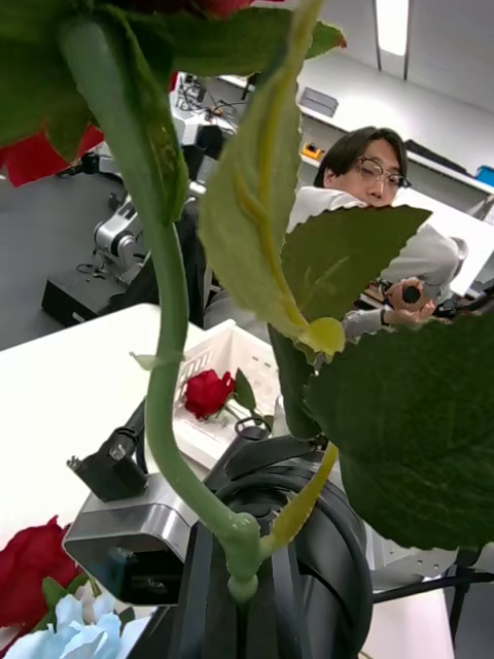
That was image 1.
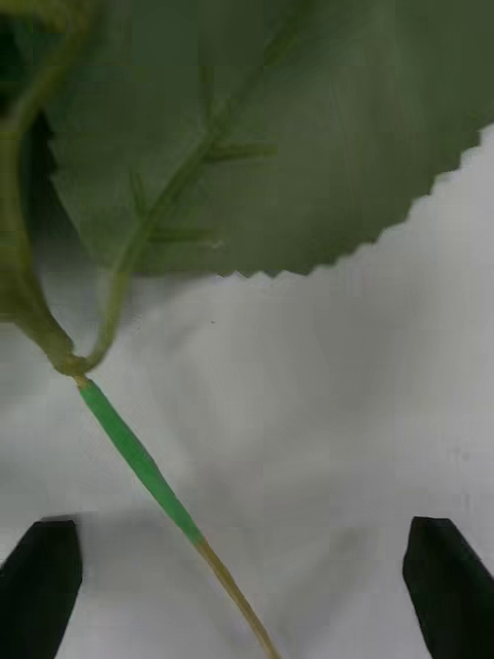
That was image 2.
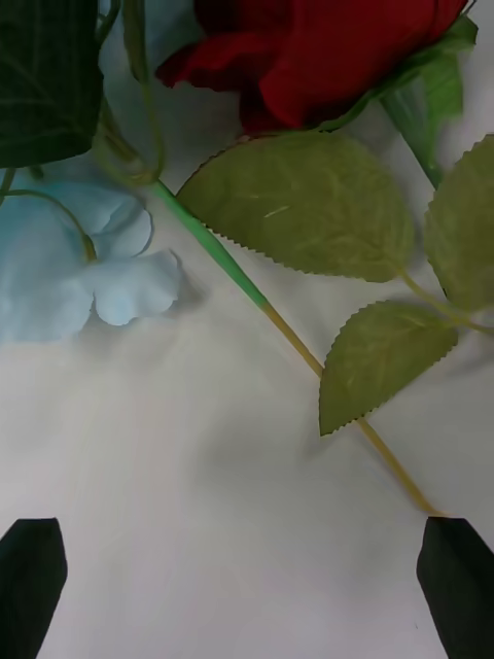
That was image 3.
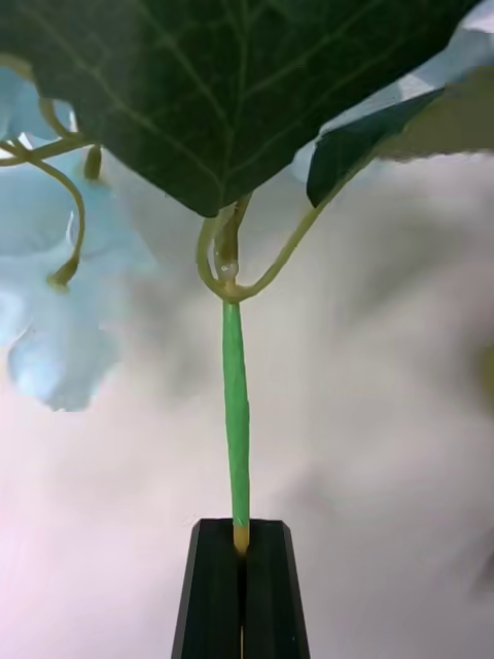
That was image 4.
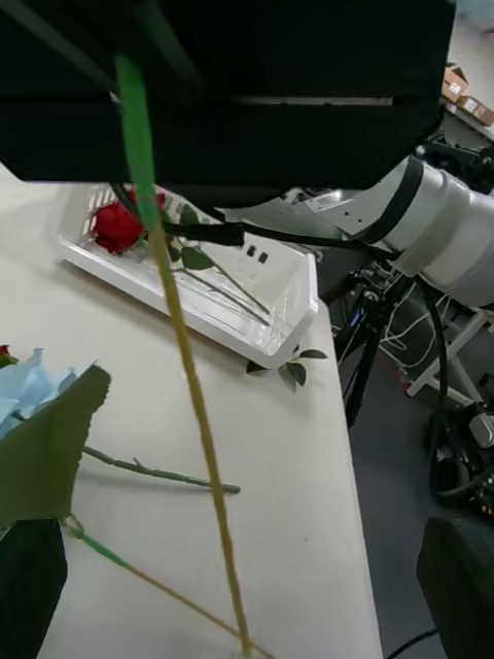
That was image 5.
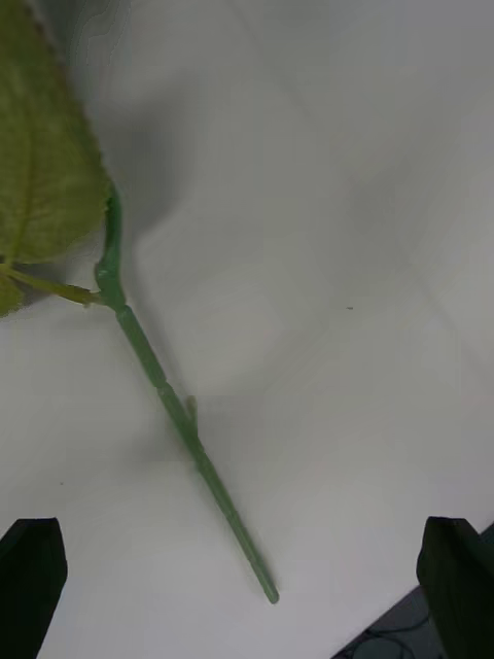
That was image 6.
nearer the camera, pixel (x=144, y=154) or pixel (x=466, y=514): Pixel (x=144, y=154)
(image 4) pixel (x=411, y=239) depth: 22 centimeters
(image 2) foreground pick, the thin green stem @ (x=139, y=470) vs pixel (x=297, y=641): The thin green stem @ (x=139, y=470)
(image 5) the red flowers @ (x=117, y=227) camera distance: 59 centimeters
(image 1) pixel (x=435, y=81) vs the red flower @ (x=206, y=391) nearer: The red flower @ (x=206, y=391)
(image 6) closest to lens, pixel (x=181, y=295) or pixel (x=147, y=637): Pixel (x=181, y=295)
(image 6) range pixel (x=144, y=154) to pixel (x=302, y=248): 6 centimeters
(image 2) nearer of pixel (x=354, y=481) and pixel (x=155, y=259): Pixel (x=155, y=259)
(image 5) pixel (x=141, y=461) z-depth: 37 centimeters
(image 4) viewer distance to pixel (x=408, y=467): 21 centimeters
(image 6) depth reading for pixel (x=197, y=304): 14 centimeters
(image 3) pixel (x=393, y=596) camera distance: 17 centimeters
